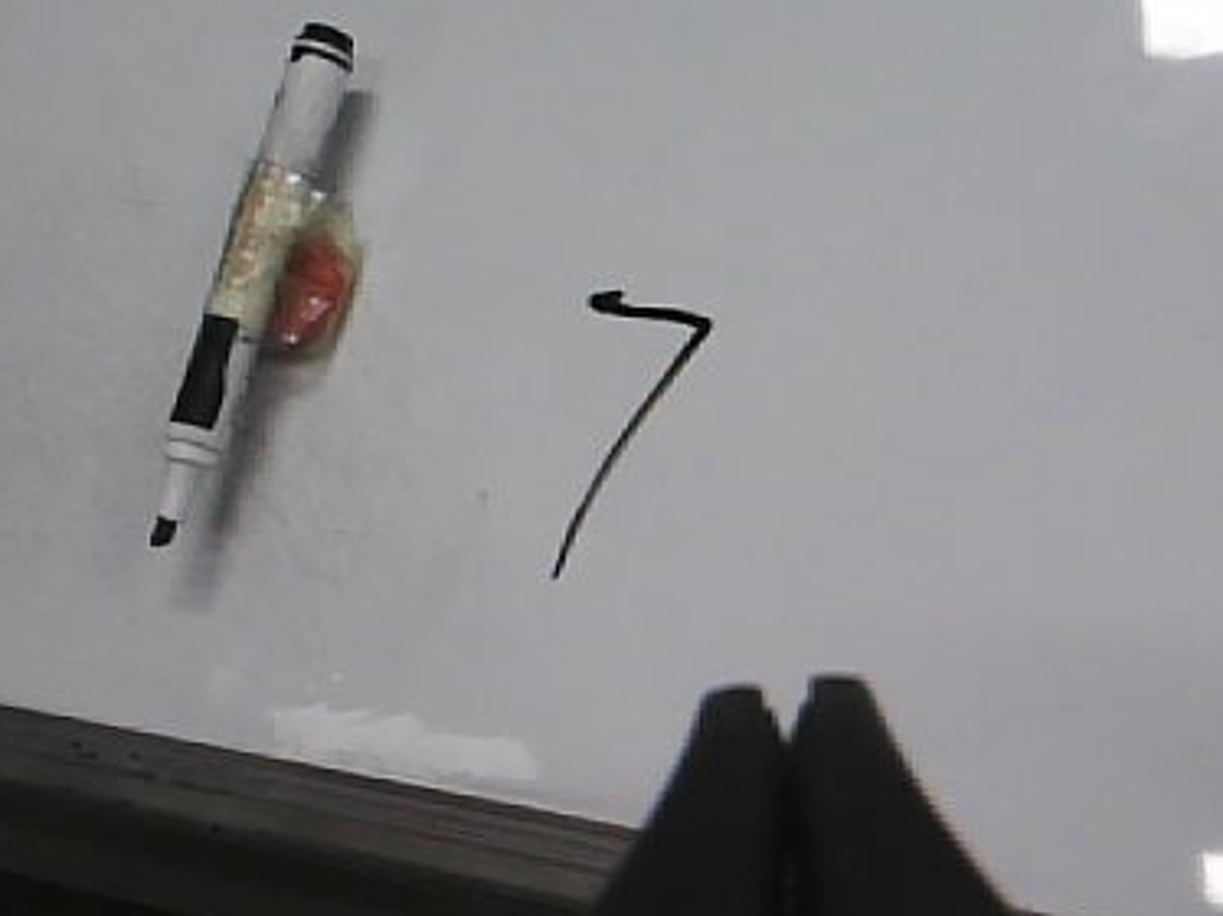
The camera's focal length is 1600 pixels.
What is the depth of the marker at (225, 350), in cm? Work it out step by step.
Actual span ≈ 13.4 cm
Endpoints: (158, 543), (337, 30)
Span in the image = √((337 - 158)² + (543 - 30)²) = 543 px
Distance from the camera = focal length · actual span / span in the image = 1600 · 13.4 / 543 = 39.5 cm
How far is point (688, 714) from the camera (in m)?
0.347
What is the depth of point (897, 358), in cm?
35.0
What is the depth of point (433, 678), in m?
0.372
